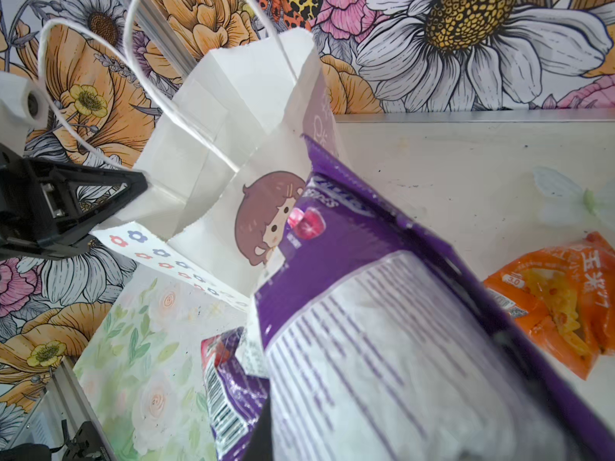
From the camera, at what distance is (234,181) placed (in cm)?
16.1

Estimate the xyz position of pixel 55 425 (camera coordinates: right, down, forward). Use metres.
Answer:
(-0.525, 0.379, 0.507)

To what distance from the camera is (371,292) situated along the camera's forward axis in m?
0.06

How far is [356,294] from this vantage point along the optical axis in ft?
0.21

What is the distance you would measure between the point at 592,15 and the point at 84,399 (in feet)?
3.18

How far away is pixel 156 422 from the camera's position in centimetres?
41.0

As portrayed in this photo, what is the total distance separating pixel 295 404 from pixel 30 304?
77.0cm

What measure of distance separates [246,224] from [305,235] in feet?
0.35

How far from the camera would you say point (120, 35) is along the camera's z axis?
585 millimetres

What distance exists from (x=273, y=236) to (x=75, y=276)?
65.2 centimetres

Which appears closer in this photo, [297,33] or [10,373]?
[297,33]

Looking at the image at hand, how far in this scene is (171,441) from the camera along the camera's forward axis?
1.256ft

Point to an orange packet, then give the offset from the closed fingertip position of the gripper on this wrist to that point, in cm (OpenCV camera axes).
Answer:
(581,302), offset (23.9, 0.3, 13.2)

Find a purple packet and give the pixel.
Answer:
(382, 320)

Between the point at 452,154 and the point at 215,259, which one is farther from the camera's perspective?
the point at 452,154

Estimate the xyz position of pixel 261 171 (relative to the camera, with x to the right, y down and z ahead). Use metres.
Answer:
(-0.031, -0.036, 0.173)

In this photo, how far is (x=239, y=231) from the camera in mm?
179

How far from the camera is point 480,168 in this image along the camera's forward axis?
381 millimetres

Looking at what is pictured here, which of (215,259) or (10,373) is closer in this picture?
(215,259)
